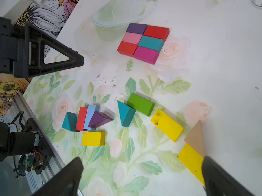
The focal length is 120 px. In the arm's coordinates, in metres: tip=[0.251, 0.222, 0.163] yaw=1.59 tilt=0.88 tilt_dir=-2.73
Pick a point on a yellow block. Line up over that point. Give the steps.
Yellow block: pixel (189, 160)
Where the gripper would land: (176, 147)
Error right in the image ≈ 0.023 m
Error up in the image ≈ -0.016 m
Image right, in the arm's axes = (cos(yaw), sin(yaw)) = (cos(1.59), sin(1.59)) = (-0.019, 1.000)
Image up, in the arm's axes = (-sin(yaw), cos(yaw)) = (-1.000, -0.019)
Move = error right × image right + error up × image up = 0.023 × (-0.019, 1.000) + (-0.016) × (-1.000, -0.019) = (0.016, 0.023) m
Goal = tip + move = (0.251, 0.222) + (0.016, 0.023) = (0.267, 0.245) m
Distance to move = √(0.016² + 0.023²) = 0.028 m
Lined up to begin with (within 0.02 m)? 0.028 ≥ 0.02, so no
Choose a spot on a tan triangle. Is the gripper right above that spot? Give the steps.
Tan triangle: pixel (196, 141)
Where the gripper would land: (176, 147)
Error right in the image ≈ 0.036 m
Error up in the image ≈ 0.012 m
Image right, in the arm's axes = (cos(yaw), sin(yaw)) = (cos(1.59), sin(1.59)) = (-0.019, 1.000)
Image up, in the arm's axes = (-sin(yaw), cos(yaw)) = (-1.000, -0.019)
Move = error right × image right + error up × image up = 0.036 × (-0.019, 1.000) + 0.012 × (-1.000, -0.019) = (-0.013, 0.036) m
Goal = tip + move = (0.251, 0.222) + (-0.013, 0.036) = (0.238, 0.258) m
Distance to move = √((-0.013)² + 0.036²) = 0.038 m
Lined up (within 0.02 m)? 0.038 ≥ 0.02, so no
